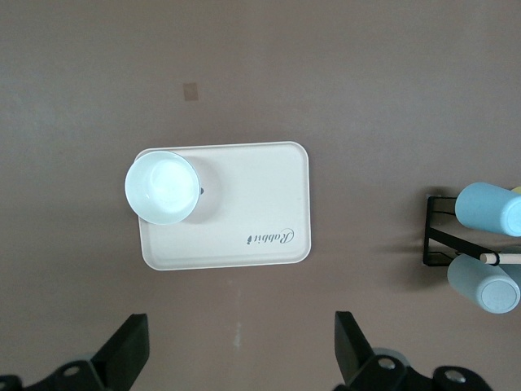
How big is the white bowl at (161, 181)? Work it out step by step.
Actual size ≈ 11.8 cm
Edges: (124, 187), (199, 187)
Apparent size = 199 - 124 = 75 px
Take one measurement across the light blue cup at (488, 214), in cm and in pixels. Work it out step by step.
Actual size ≈ 6.7 cm
Edges: (485, 231), (494, 186)
Apparent size = √((494 - 485)² + (231 - 186)²) = 46 px
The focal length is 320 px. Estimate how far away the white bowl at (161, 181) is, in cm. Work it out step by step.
Distance from the camera = focal length × actual size / apparent size = 320 × 11.8 / 75 = 50.3 cm
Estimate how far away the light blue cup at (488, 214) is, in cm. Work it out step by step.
Distance from the camera = focal length × actual size / apparent size = 320 × 6.7 / 46 = 46.6 cm
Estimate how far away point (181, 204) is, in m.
0.551
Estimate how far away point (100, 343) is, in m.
0.600
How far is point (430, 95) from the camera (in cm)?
55.6
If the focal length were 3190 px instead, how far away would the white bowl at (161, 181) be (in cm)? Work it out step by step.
Distance from the camera = focal length × actual size / apparent size = 3190 × 11.8 / 75 = 501.9 cm
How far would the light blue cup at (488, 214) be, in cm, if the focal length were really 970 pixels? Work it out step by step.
Distance from the camera = focal length × actual size / apparent size = 970 × 6.7 / 46 = 141.3 cm
